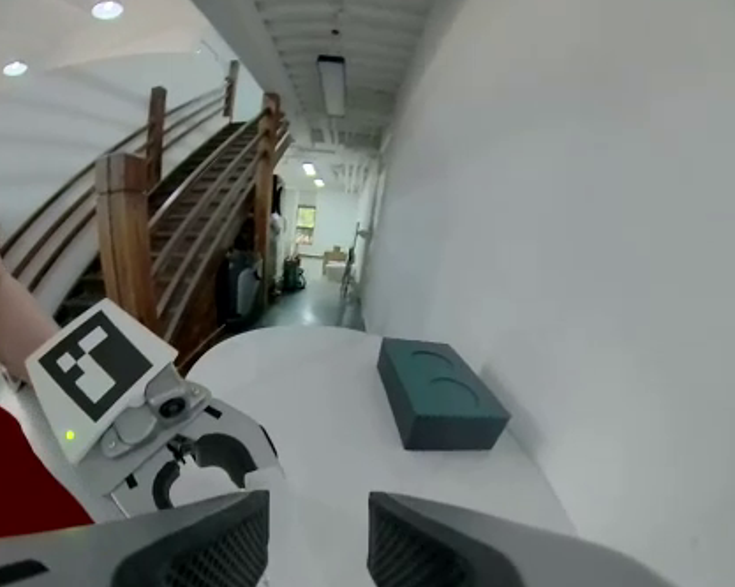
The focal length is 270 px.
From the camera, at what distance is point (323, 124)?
3367 millimetres

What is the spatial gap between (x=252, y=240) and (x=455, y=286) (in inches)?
97.28

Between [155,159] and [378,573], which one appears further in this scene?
[155,159]

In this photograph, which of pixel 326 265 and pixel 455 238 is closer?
pixel 455 238

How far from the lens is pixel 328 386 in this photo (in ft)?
1.49

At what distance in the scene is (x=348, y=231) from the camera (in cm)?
403.7

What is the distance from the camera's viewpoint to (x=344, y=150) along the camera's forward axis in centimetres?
382.4

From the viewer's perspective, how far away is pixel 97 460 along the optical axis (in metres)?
0.09

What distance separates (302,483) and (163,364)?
0.23 meters

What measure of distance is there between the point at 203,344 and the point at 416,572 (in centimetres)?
212.5

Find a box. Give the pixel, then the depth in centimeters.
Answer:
(439, 393), 37.1 centimeters

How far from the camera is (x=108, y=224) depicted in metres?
0.75

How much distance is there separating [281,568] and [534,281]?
1.883ft

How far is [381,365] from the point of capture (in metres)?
0.52

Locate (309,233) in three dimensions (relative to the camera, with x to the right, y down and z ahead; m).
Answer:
(-0.847, -0.918, 3.991)

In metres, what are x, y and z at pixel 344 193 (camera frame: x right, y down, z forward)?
(-0.305, -1.488, 3.953)

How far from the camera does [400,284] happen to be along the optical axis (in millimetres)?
1555

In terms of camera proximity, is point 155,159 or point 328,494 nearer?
point 328,494
